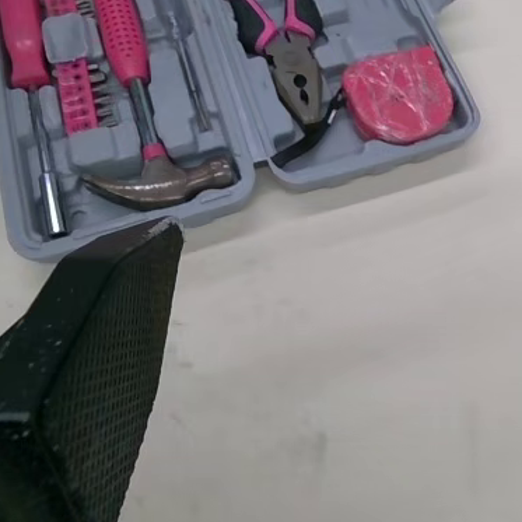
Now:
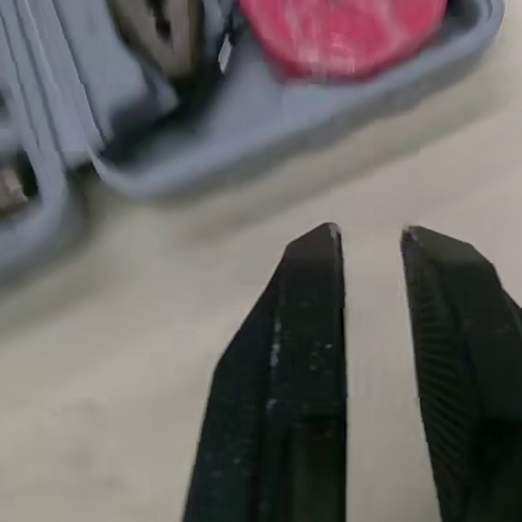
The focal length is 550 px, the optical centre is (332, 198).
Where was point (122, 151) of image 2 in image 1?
[279, 159]
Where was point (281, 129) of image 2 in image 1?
[365, 162]
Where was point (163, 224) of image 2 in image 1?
[290, 200]
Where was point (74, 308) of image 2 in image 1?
[240, 236]
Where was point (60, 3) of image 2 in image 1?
[245, 71]
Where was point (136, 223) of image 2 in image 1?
[276, 197]
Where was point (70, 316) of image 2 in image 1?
[238, 240]
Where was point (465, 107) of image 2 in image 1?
[452, 164]
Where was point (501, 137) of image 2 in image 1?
[468, 183]
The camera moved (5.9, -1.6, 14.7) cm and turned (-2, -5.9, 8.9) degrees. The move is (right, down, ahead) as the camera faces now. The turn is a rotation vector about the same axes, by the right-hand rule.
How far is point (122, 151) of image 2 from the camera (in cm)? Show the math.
Same point in image 1: (279, 159)
Lens distortion: small
With the camera's turn undone = (279, 159) rotated by (2, 5.9, -8.9) degrees = (329, 144)
Parallax in x = 329 − 122 = 207 px
Pixels from centre = 329 − 332 = -3 px
Depth = (focal length × move right − pixels from centre × move ahead) ÷ parallax = (550 × 5.9 − (-3) × 14.7) ÷ 207 = (3245 − (-44.1)) ÷ 207 = 3289.1 ÷ 207 = 15.9 cm
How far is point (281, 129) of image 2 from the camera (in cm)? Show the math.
Same point in image 1: (365, 162)
Lens distortion: small
With the camera's turn undone = (365, 162) rotated by (2, 5.9, -8.9) degrees = (415, 133)
Parallax in x = 415 − 281 = 134 px
Pixels from centre = 415 − 332 = 83 px
Depth = (focal length × move right − pixels from centre × move ahead) ÷ parallax = (550 × 5.9 − 83 × 14.7) ÷ 134 = (3245 − 1220.1) ÷ 134 = 2024.9 ÷ 134 = 15.1 cm
